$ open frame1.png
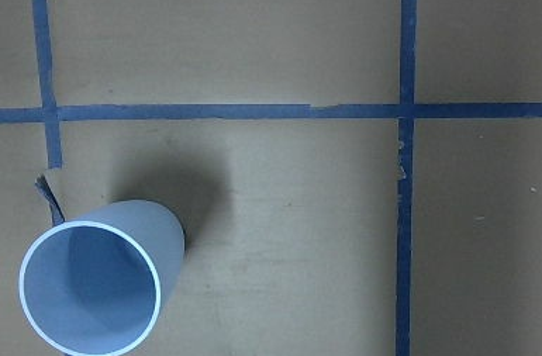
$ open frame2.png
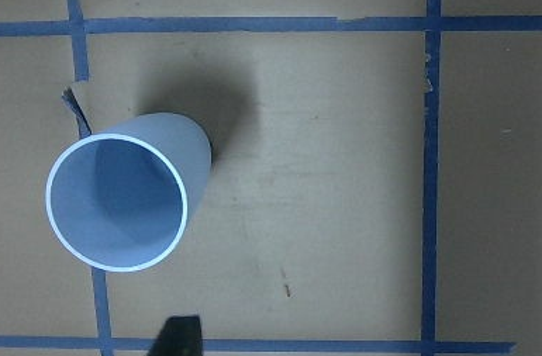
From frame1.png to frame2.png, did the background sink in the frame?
No.
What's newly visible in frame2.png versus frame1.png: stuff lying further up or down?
Down.
